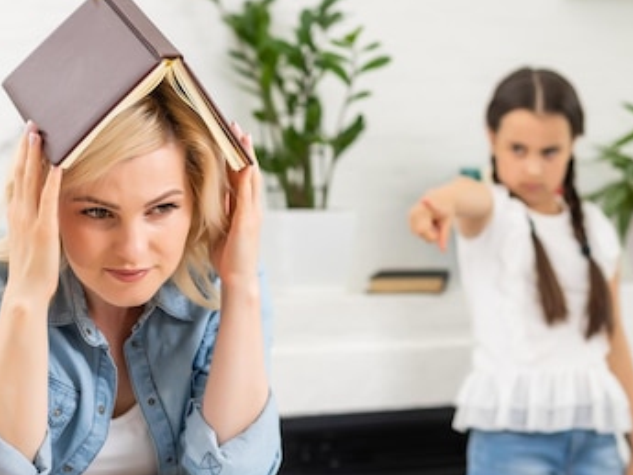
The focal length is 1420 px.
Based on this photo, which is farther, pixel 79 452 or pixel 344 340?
pixel 344 340

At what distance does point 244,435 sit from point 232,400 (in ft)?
0.14

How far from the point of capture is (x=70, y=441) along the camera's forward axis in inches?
60.7

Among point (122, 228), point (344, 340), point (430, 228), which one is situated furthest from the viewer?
point (344, 340)

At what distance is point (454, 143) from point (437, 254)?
0.27 metres

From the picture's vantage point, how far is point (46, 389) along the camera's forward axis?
1.41 metres

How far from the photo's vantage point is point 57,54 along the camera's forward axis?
1.41m

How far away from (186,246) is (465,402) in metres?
1.29

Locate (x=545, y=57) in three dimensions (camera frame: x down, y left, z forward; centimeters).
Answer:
(-45, -58, 361)

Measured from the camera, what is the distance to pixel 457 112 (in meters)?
3.48

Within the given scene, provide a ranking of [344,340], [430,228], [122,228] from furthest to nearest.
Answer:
1. [344,340]
2. [430,228]
3. [122,228]

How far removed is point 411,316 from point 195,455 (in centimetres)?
177

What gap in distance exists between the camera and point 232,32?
10.7 feet

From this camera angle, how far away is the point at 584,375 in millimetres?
2696

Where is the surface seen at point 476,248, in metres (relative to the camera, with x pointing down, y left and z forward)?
(0.02, -0.31, 2.80)

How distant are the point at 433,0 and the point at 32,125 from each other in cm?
218

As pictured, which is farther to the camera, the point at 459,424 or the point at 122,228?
the point at 459,424

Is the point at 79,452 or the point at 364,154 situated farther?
the point at 364,154

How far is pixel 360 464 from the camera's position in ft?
10.4

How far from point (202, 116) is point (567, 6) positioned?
2.40m

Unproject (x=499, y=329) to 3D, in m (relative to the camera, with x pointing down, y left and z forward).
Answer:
(0.18, -0.35, 2.74)

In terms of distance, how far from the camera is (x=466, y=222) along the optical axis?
2.79 metres

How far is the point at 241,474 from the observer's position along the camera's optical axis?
1505 mm
